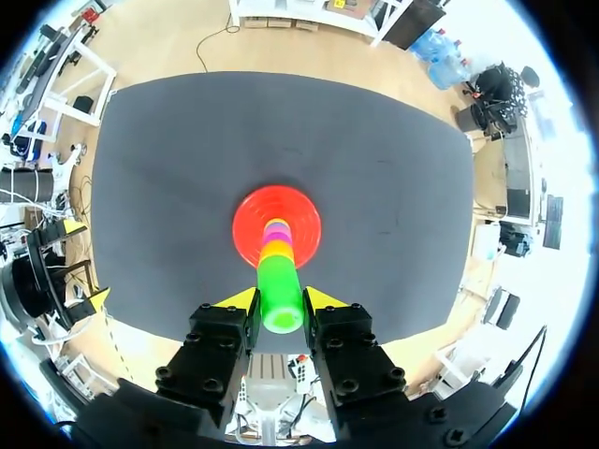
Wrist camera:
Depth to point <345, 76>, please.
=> 1041 mm
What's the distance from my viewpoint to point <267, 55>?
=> 992 mm
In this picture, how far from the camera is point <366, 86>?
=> 1056 mm
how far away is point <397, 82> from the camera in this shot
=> 1054 mm
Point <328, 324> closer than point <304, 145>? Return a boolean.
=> true
